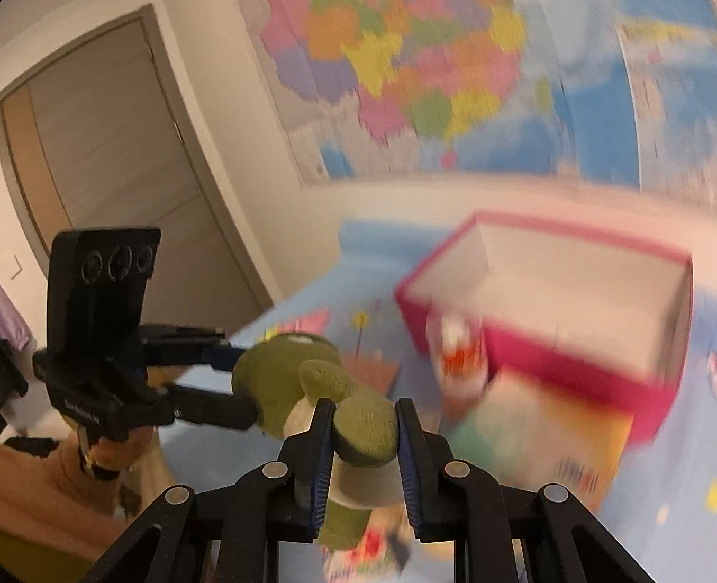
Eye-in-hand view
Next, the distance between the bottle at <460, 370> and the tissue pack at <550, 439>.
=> Just about 0.085 metres.
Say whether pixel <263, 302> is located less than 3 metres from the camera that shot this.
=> yep
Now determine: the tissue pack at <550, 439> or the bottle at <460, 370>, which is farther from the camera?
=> The bottle is the farther one.
